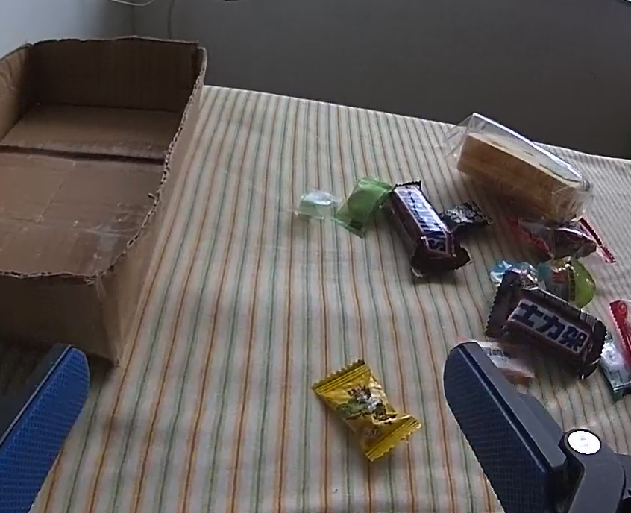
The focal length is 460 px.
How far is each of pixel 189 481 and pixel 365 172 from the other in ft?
0.85

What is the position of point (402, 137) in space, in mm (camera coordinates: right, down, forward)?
(80, -106, 403)

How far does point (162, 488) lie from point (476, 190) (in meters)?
0.32

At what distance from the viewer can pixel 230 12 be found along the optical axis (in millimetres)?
695

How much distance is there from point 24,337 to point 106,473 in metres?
0.07

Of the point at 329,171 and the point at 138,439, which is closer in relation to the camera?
the point at 138,439

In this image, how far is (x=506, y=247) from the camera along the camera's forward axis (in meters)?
0.32

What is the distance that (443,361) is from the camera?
233 millimetres

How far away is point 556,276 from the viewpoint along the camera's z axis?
0.902 feet

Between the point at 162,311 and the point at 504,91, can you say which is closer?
the point at 162,311

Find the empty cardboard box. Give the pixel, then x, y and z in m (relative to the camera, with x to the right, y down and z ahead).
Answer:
(6, 304), at (-0.125, 0.022, 0.157)

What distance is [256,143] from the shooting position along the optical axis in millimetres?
354

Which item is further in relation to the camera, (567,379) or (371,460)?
(567,379)

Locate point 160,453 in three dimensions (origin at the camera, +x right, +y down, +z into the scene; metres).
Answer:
(-0.062, 0.083, 0.170)

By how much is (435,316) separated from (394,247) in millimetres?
61

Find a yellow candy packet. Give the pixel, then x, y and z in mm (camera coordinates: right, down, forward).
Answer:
(365, 407), at (23, 68, 197)

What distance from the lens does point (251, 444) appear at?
18.3 cm

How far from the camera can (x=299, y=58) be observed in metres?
0.76

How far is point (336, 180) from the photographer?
33.7 cm
